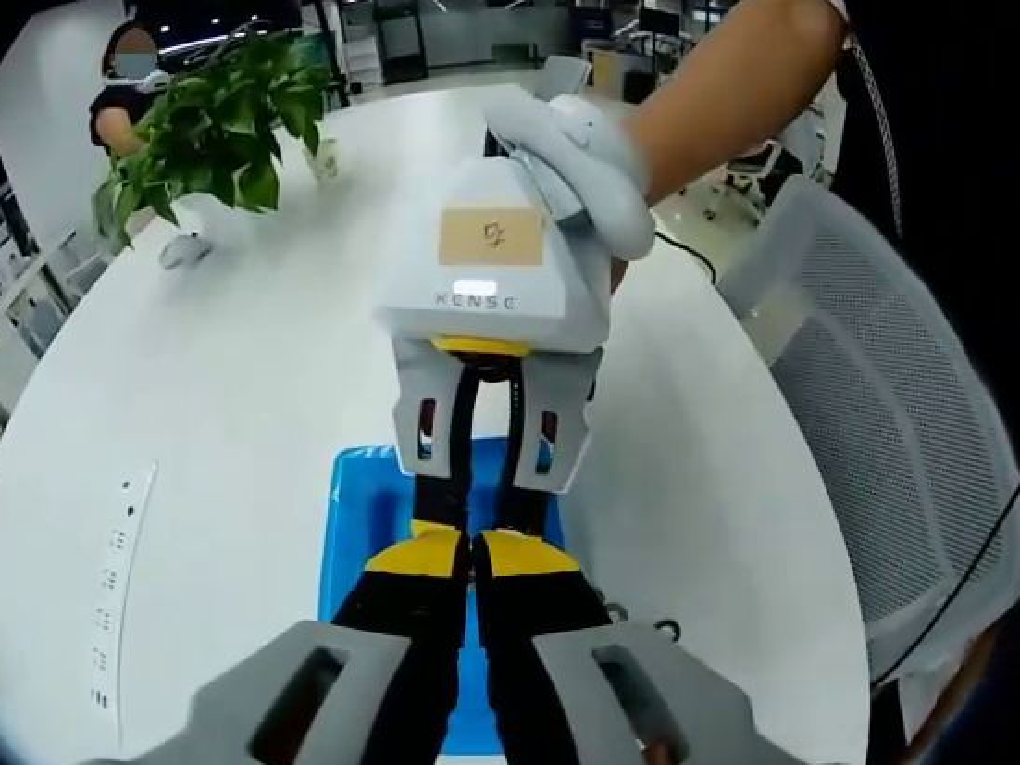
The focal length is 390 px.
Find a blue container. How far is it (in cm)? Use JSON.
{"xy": [369, 521], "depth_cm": 22.7}
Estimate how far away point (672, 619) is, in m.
0.169
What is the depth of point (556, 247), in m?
0.089
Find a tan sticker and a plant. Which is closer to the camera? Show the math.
Tan sticker: pixel (474, 234), depth ≈ 9.1 cm
Plant: pixel (208, 130), depth ≈ 34.3 cm
Depths: 9.1 < 34.3
Closer to the camera: tan sticker
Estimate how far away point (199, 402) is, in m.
0.321
